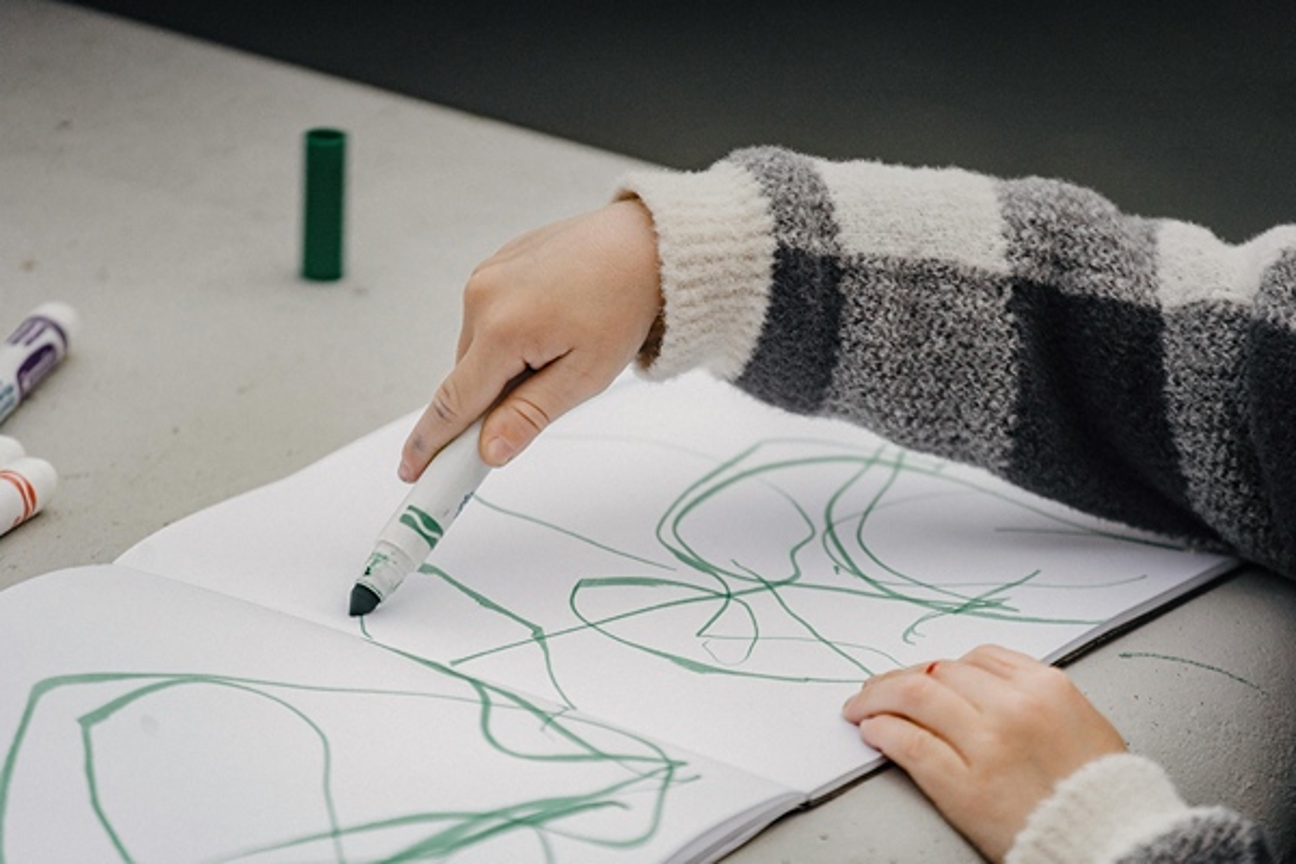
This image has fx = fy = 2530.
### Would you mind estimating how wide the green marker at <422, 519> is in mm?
13 millimeters.

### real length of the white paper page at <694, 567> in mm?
300 millimeters.

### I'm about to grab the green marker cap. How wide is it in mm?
14 millimeters.

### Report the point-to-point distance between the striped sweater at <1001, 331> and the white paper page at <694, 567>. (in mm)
109 millimeters.

